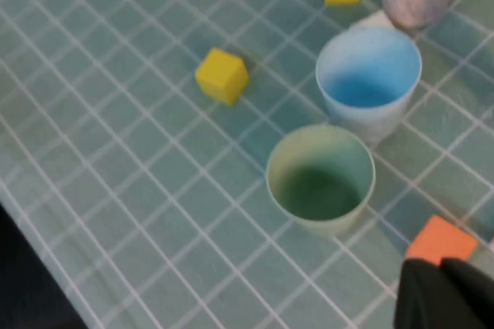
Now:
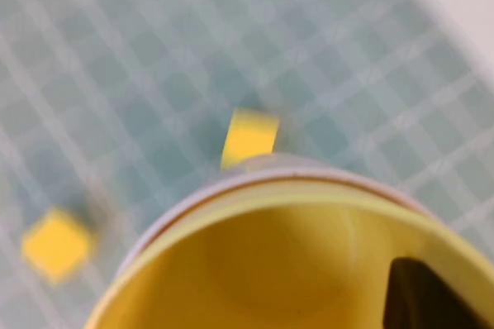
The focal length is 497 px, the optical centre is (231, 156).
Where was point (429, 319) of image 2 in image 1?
on the gripper
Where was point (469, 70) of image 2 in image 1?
out of view
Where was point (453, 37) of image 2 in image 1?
out of view
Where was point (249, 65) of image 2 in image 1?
out of view
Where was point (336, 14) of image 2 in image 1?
out of view
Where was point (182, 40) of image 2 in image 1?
out of view
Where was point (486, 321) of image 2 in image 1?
on the gripper
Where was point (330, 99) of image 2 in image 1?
out of view
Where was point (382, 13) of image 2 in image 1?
out of view
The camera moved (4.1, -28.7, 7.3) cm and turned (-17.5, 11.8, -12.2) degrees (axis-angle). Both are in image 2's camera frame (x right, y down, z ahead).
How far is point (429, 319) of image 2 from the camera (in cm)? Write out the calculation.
In image 1: it moves with the camera, so can't triangulate
Depth by eye: about 8.6 cm
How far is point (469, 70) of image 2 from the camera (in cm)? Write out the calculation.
In image 1: out of view, so can't triangulate
Depth by eye: about 37.1 cm
